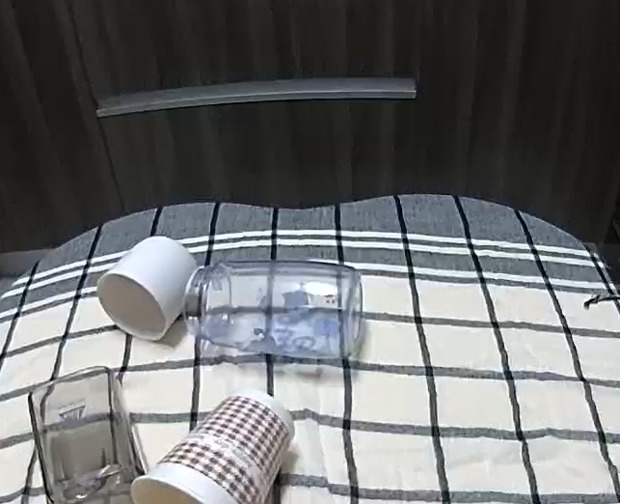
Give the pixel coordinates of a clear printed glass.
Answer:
(282, 308)

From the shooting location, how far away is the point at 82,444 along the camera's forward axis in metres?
0.32

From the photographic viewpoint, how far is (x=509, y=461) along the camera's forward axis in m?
0.36

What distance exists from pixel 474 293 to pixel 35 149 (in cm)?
98.5

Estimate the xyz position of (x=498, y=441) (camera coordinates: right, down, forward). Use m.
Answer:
(0.127, 0.124, 0.370)

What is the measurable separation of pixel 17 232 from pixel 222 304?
41.26 inches

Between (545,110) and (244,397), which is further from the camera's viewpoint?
(545,110)

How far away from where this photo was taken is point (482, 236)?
1.804ft

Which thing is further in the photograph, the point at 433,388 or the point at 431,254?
the point at 431,254

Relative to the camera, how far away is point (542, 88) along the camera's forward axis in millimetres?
981

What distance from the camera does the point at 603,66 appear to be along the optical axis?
932 millimetres

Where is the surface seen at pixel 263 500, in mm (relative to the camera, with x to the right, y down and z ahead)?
(-27, 141, 318)

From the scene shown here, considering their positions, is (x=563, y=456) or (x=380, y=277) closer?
(x=563, y=456)

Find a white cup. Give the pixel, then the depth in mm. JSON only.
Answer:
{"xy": [145, 285], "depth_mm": 433}

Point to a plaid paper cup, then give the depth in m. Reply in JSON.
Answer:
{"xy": [213, 479], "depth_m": 0.294}

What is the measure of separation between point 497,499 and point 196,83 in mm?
901

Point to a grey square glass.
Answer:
(84, 452)

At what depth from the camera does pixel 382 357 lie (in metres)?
0.44

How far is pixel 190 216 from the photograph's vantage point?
0.61m

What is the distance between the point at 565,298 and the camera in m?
0.48

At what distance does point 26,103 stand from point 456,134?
0.83 metres
